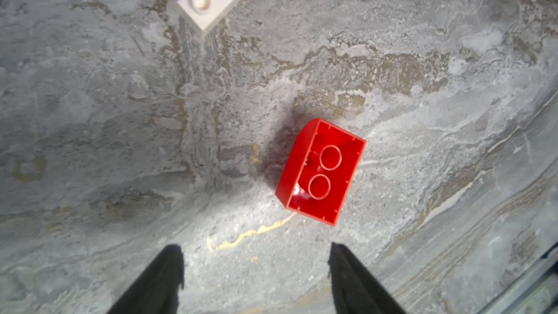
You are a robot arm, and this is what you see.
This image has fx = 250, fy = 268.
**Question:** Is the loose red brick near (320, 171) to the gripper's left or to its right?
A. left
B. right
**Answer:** B

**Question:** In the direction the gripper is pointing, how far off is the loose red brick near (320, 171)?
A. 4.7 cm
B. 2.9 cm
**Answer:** A

